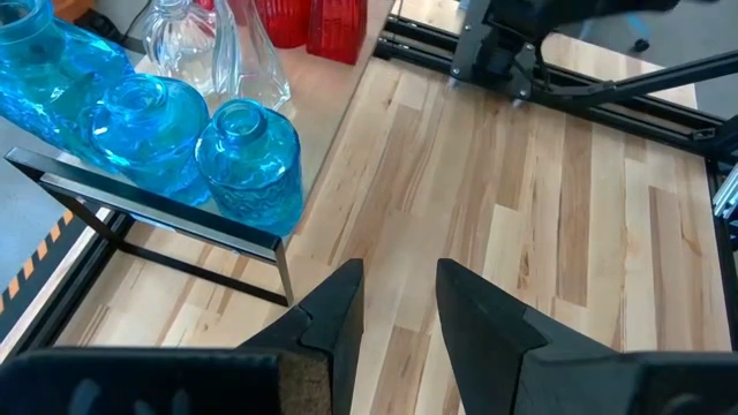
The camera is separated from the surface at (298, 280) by 424 mm.
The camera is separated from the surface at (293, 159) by 221 mm.
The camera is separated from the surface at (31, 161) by 261 mm.
